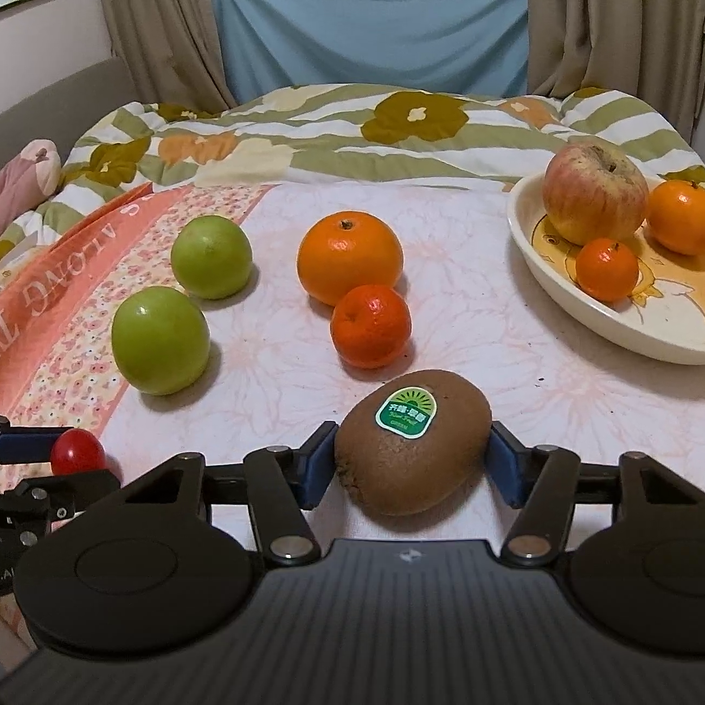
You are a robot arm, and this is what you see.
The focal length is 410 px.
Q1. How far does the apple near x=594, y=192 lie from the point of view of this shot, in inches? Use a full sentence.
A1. In this image, the depth of the apple near x=594, y=192 is roughly 8.1 inches.

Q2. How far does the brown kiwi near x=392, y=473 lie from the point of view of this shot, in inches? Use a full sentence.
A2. In this image, the depth of the brown kiwi near x=392, y=473 is roughly 4.5 inches.

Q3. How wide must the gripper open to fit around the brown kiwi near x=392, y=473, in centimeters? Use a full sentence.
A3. To fit around the brown kiwi near x=392, y=473, the fingers should spread 5.4 centimeters.

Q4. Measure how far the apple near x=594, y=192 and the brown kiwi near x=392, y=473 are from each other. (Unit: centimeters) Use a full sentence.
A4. The apple near x=594, y=192 and the brown kiwi near x=392, y=473 are 19.0 centimeters apart.

